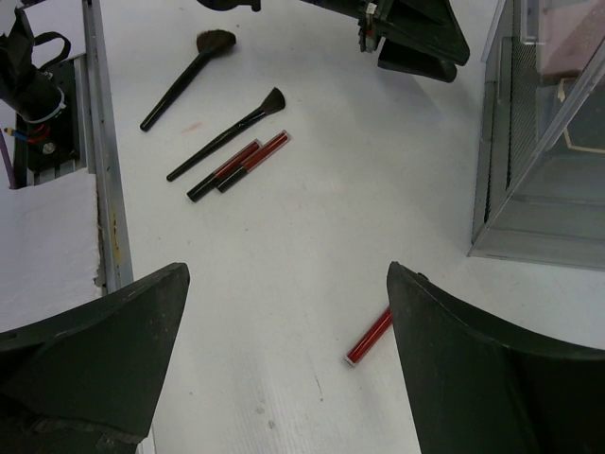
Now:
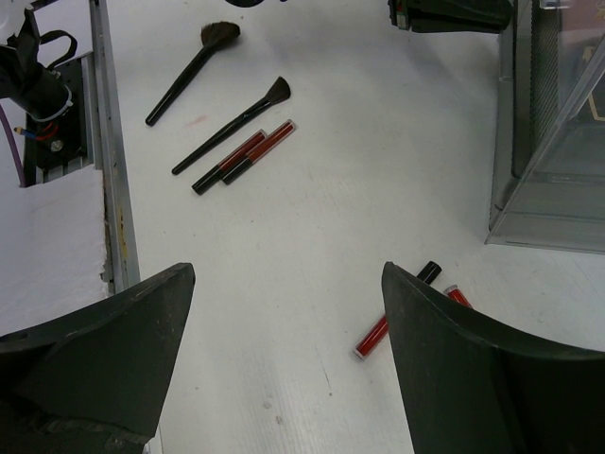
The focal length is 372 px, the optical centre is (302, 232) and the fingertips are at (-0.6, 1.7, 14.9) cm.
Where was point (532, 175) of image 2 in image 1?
[512, 196]
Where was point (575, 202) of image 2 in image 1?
[551, 221]
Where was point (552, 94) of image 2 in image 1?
[530, 125]
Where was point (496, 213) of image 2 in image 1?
[478, 228]
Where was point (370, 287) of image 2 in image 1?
[360, 296]
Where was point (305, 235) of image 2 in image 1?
[298, 244]
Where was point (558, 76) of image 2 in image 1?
[536, 108]
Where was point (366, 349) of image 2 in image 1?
[356, 356]
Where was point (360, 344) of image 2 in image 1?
[351, 351]
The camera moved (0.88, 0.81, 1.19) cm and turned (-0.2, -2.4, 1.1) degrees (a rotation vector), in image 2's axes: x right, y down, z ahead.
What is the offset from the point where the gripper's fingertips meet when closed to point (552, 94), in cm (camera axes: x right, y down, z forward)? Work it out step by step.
In image 1: (530, 125)
Lens distortion: small
Without the rotation = (530, 125) rotated by (0.2, 2.4, -1.1) degrees = (550, 116)
Disparity in y = 116 - 94 = 22 px
Pixels from centre = 116 - 232 = -116 px
Depth = (focal length · move down - pixels from centre · move ahead) / disparity = (372 · 0.81 - (-116) · 1.19) / 22 = (301.32 - (-138.04)) / 22 = 439.36 / 22 = 20.0 cm
Right of the camera ≈ 13.6 cm
Down from the camera ≈ -7.6 cm
Offset = (right, down, depth) - fingertips = (13.6, -7.6, 20.0) - (-0.6, 1.7, 14.9) = (14.2, -9.3, 5.1) cm
Between the fingers? no
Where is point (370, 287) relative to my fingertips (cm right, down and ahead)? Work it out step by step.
In image 1: (360, 296)
Lens distortion: small
Without the rotation = (360, 296) rotated by (0.2, 2.4, -1.1) degrees = (377, 294)
Disparity in x = 377 - 370 = 7 px, too small to triangulate
Estimated depth ≈ 33.5 cm
Right of the camera = (x - centre x) · depth / focal length = (370 - 302) · 33.5 / 372 = 6.1 cm
Down from the camera = (y - centre y) · depth / focal length = (287 - 232) · 33.5 / 372 = 5.0 cm
Offset = (right, down, depth) - fingertips = (6.1, 5.0, 33.5) - (-0.6, 1.7, 14.9) = (6.7, 3.3, 18.6) cm
Between the fingers? no
